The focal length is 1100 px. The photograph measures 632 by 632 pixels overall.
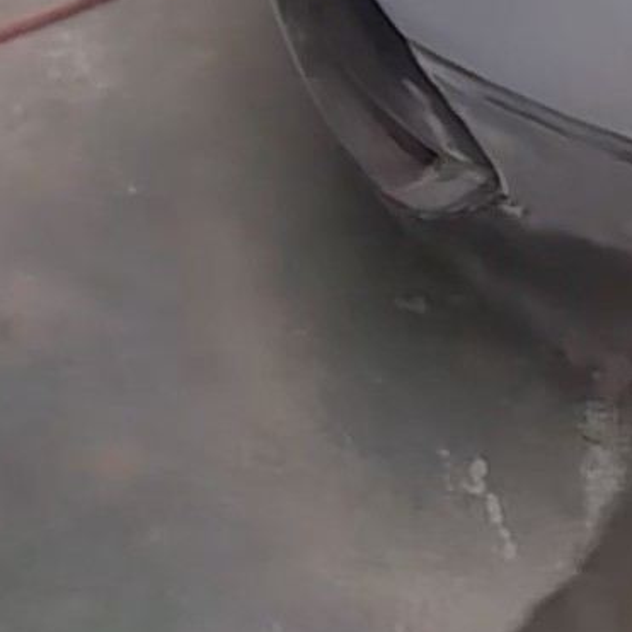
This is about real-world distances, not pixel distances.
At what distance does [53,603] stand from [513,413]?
1.399 ft

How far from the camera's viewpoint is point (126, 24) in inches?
51.55

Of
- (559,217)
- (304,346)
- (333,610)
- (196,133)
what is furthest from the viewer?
(196,133)

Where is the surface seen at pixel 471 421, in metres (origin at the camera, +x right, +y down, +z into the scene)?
(0.142, 0.096, 1.008)

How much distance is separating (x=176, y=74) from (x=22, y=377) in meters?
0.417

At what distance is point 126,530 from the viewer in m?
0.973

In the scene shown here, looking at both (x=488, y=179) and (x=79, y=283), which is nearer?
(x=488, y=179)

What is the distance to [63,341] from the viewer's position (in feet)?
3.524

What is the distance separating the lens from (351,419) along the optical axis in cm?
102.3

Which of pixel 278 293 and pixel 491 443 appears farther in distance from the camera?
pixel 278 293

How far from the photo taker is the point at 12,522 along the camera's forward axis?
3.209ft

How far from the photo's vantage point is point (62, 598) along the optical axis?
0.940m

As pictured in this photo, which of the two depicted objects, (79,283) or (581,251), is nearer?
(581,251)

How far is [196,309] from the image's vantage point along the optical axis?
1097mm

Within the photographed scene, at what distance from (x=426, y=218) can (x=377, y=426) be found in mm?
471

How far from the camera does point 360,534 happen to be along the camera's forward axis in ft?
3.160

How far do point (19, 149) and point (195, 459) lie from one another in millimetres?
420

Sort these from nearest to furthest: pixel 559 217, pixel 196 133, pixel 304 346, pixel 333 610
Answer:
pixel 559 217
pixel 333 610
pixel 304 346
pixel 196 133

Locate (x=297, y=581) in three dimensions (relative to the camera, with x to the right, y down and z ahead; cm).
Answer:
(-1.5, 22.2, 94.2)

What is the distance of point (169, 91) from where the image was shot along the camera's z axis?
1.253 m

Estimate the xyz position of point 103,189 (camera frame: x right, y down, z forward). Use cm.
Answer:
(-22.6, -13.5, 117.7)

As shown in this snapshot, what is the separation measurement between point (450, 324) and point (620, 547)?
2.527 ft

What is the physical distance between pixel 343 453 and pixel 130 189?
0.384 metres
